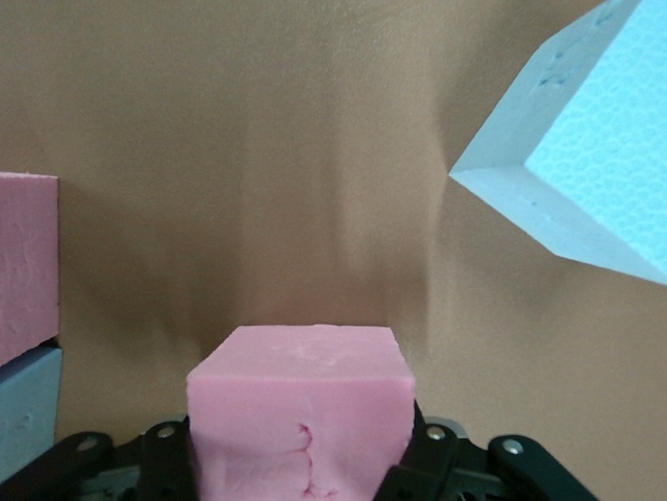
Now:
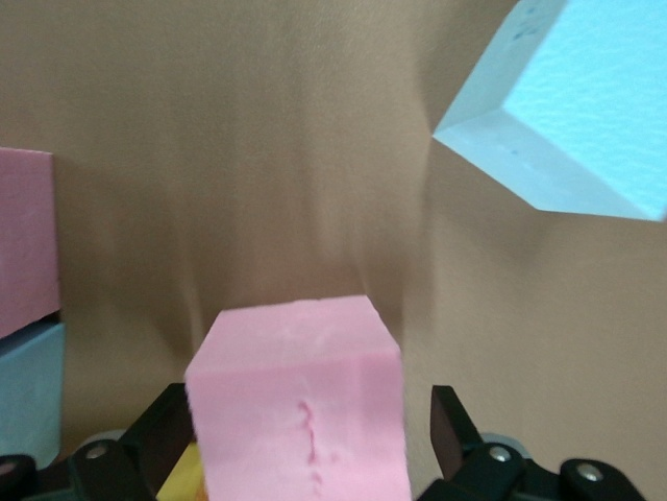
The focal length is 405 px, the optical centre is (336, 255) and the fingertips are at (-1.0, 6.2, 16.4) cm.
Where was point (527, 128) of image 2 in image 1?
[550, 186]
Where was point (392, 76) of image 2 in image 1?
[409, 112]
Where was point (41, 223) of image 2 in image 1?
[42, 249]
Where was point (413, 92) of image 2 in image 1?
[430, 129]
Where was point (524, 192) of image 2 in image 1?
[543, 239]
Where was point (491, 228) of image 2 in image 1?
[506, 271]
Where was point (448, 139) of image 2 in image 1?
[465, 180]
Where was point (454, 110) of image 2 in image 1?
[473, 150]
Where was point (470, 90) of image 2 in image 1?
[491, 130]
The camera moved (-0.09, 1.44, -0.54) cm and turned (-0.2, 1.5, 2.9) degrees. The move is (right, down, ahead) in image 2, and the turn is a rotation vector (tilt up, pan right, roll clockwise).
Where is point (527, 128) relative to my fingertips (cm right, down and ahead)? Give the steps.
Same point in image 1: (550, 186)
Lens distortion: small
With the camera's turn undone = (550, 186) rotated by (0.2, -1.5, -2.9) degrees = (533, 175)
Disparity in y = 175 - 128 = 47 px
Pixels from centre = 175 - 255 = -80 px
Depth = (focal length * move down - pixels from centre * move ahead) / disparity = (405 * 1.44 - (-80) * (-0.54)) / 47 = (583.2 - 43.2) / 47 = 540 / 47 = 11.5 cm
Right of the camera = (x - centre x) * depth / focal length = (527 - 336) * 11.5 / 405 = 5.4 cm
Down from the camera = (y - centre y) * depth / focal length = (128 - 255) * 11.5 / 405 = -3.6 cm
From the fingertips = (right, down, depth) - fingertips = (5.4, -3.6, 11.5) - (-1.0, 6.2, 16.4) = (6.4, -9.8, -4.9) cm
Is that point where the fingertips would close? no
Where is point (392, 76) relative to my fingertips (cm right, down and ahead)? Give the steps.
Same point in image 1: (409, 112)
Lens distortion: small
With the camera's turn undone = (409, 112) rotated by (0.2, -1.5, -2.9) degrees = (391, 108)
Disparity in y = 108 - 76 = 32 px
Pixels from centre = 108 - 255 = -147 px
Depth = (focal length * move down - pixels from centre * move ahead) / disparity = (405 * 1.44 - (-147) * (-0.54)) / 32 = (583.2 - 79.38) / 32 = 503.82 / 32 = 15.7 cm
Right of the camera = (x - centre x) * depth / focal length = (392 - 336) * 15.7 / 405 = 2.2 cm
Down from the camera = (y - centre y) * depth / focal length = (76 - 255) * 15.7 / 405 = -6.9 cm
From the fingertips = (right, down, depth) - fingertips = (2.2, -6.9, 15.7) - (-1.0, 6.2, 16.4) = (3.2, -13.1, -0.7) cm
Is that point where the fingertips would close? no
